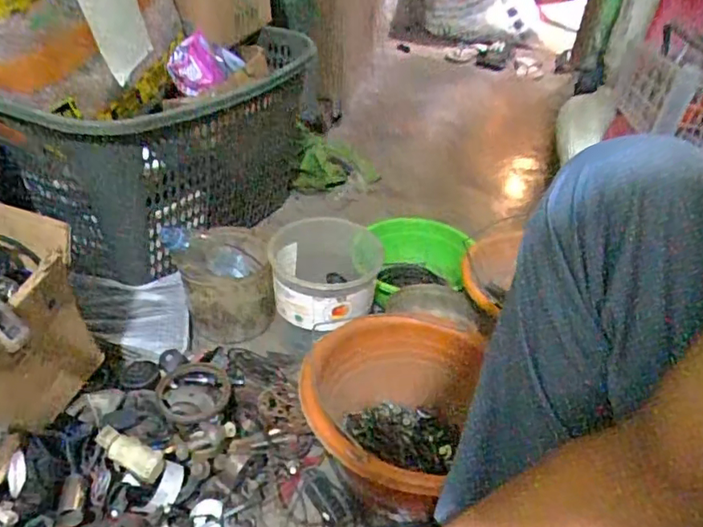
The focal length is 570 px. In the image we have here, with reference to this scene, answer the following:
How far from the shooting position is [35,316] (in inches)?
23.97

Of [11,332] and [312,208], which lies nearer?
[11,332]

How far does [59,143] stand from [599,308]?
0.686 m

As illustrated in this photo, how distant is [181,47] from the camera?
0.877 meters

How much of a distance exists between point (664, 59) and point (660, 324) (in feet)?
3.847

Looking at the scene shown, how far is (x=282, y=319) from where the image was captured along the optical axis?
856 mm

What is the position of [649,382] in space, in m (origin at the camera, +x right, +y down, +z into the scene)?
(0.203, 0.081, 0.398)

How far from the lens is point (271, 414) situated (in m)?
0.735

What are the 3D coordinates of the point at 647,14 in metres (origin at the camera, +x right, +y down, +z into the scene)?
(0.706, -0.596, 1.399)

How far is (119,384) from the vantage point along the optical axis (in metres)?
0.712

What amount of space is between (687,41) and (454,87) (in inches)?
38.15

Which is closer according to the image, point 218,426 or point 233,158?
point 218,426

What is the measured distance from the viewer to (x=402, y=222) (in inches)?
42.08

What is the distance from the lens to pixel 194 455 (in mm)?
673

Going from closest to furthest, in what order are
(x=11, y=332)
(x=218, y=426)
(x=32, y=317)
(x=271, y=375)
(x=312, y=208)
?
(x=11, y=332) → (x=32, y=317) → (x=218, y=426) → (x=271, y=375) → (x=312, y=208)

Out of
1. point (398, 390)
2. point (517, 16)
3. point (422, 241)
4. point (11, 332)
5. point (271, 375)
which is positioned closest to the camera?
point (11, 332)

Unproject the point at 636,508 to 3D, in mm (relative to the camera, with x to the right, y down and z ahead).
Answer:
(184, 159, 376)

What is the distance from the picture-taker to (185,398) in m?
0.712

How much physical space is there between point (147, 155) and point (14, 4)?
23.3 cm

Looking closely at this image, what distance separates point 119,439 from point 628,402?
0.518 meters

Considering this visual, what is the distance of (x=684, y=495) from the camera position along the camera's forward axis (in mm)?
369

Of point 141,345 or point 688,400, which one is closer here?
point 688,400

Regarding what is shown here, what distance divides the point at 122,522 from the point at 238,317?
330 millimetres
